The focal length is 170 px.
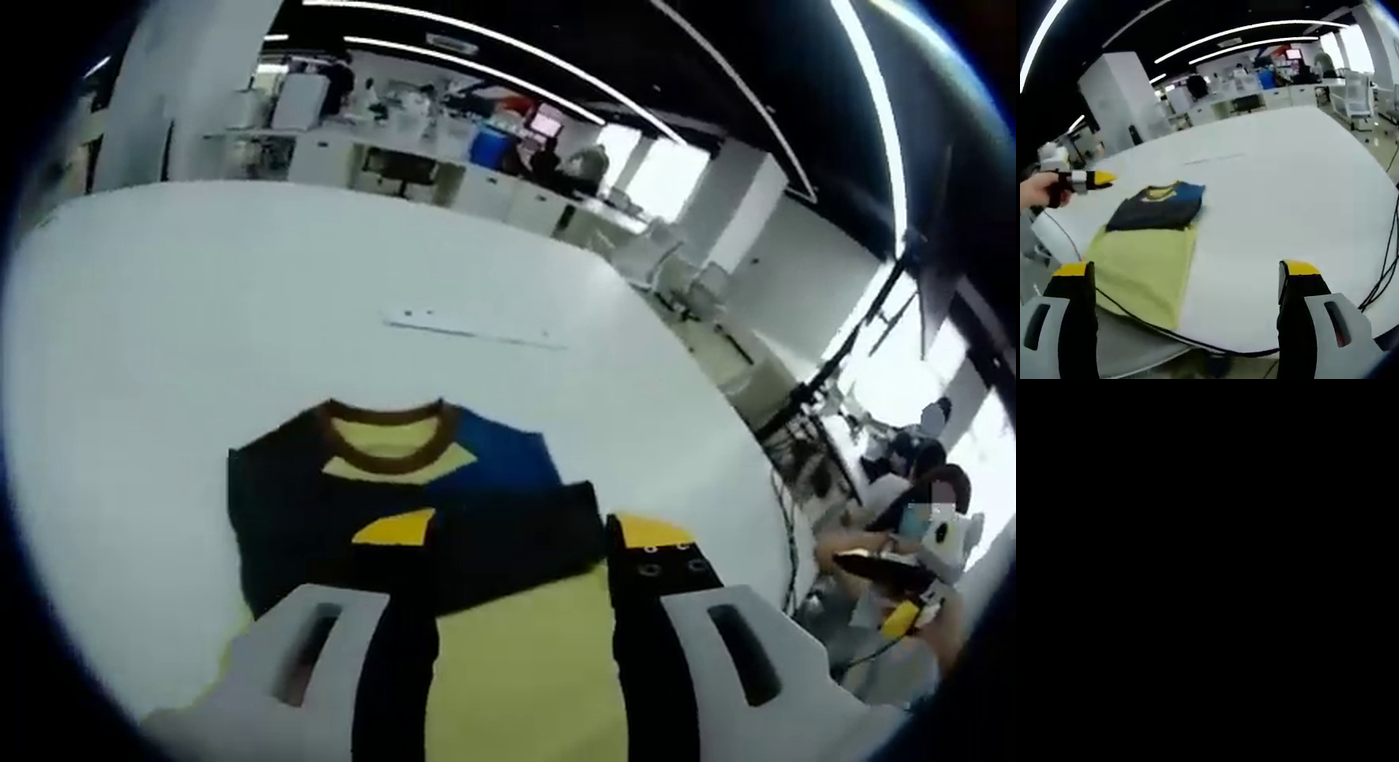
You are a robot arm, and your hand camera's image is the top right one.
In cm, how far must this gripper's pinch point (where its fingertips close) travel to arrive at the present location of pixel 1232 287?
15.6

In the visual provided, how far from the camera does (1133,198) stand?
58.7 cm

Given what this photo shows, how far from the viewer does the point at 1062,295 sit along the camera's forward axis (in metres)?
0.05

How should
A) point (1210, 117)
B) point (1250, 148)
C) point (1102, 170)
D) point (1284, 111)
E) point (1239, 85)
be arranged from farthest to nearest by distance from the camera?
point (1210, 117) > point (1239, 85) > point (1102, 170) > point (1284, 111) > point (1250, 148)

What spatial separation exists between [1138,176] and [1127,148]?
2682 mm

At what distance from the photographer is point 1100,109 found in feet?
8.54

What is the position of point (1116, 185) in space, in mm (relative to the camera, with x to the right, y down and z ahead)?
(-497, -24, 797)

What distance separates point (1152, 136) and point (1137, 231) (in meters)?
2.93

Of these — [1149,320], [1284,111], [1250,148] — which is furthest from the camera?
[1284,111]

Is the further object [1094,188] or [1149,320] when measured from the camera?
[1094,188]

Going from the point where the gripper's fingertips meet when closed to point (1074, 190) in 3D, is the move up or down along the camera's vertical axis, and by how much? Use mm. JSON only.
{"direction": "up", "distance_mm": 53}

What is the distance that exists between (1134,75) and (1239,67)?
158.51 inches

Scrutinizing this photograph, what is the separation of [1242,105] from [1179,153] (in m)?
2.79

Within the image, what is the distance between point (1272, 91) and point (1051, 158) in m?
2.44

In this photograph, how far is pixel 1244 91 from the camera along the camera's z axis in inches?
84.45

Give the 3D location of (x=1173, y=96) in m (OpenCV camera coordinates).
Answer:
(-0.533, -1.497, 2.359)

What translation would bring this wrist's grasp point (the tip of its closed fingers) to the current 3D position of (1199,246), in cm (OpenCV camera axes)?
(-1.2, 6.1, 20.1)

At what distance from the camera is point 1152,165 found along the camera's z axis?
2.732 ft

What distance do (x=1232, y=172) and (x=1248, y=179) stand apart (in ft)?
0.24

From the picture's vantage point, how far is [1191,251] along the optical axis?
1.056 ft

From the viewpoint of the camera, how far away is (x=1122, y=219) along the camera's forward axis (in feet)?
1.57

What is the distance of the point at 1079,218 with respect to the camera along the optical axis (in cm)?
62.4

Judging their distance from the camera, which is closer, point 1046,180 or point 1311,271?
point 1311,271

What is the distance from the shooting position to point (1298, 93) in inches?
70.85

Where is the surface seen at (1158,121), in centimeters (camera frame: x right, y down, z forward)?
(-87.3, -122.0, 270.2)

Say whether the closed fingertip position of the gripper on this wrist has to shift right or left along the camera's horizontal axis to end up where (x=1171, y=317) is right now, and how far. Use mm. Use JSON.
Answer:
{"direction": "left", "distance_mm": 46}

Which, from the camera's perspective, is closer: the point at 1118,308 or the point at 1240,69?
the point at 1118,308
